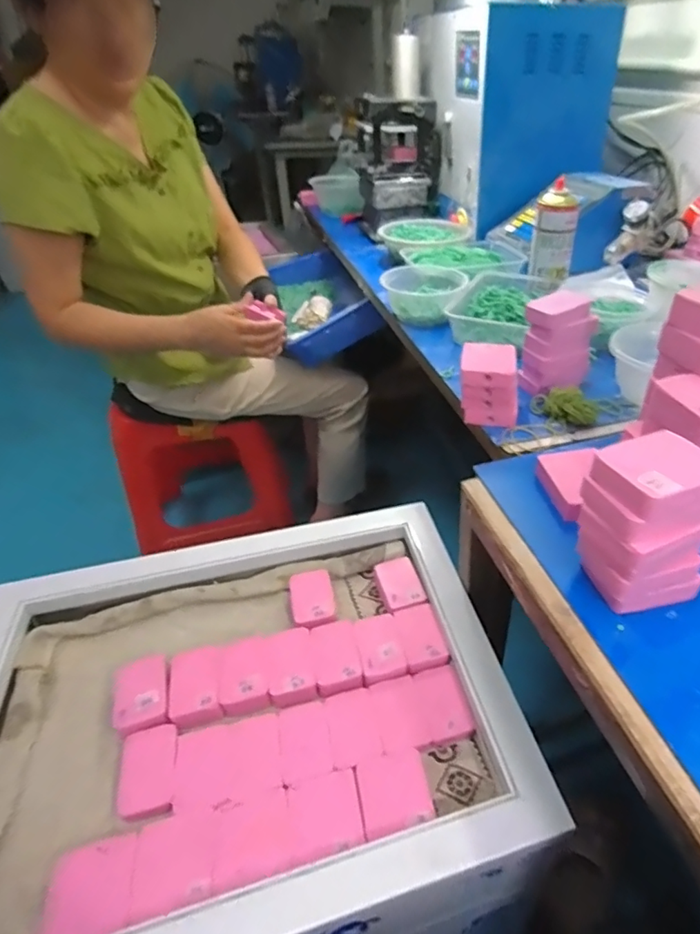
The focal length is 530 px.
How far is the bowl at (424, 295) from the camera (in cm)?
86.0
